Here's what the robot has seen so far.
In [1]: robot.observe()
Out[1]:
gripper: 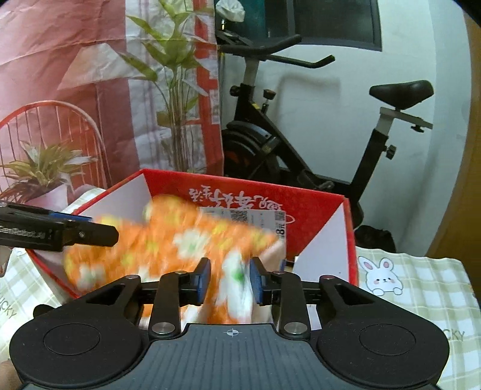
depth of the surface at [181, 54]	26 in
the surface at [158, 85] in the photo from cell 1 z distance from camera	26 in
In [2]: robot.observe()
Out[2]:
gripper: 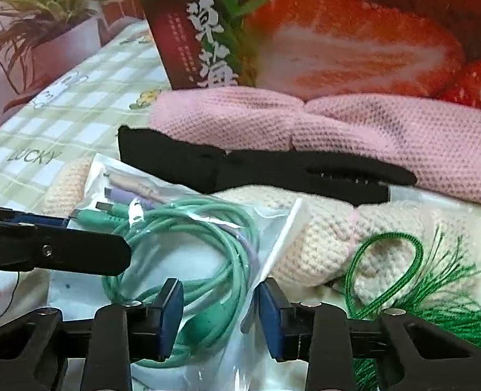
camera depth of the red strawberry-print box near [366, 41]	9 in
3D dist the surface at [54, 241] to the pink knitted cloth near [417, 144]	8 in
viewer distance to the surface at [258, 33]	10 in
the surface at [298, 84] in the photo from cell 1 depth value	39 in
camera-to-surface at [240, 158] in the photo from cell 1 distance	42 in
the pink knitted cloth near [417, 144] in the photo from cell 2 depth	9 in
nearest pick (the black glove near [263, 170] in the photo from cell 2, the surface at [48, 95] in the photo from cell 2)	the black glove near [263, 170] in the photo from cell 2
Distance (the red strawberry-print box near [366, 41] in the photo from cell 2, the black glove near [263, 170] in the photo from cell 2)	4 in
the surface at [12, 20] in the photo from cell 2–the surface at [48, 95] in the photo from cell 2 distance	7 in
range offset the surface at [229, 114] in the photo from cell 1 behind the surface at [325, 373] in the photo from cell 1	40 in
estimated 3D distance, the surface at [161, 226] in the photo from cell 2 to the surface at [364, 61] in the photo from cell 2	7 in
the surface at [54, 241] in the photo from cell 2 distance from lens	6 in
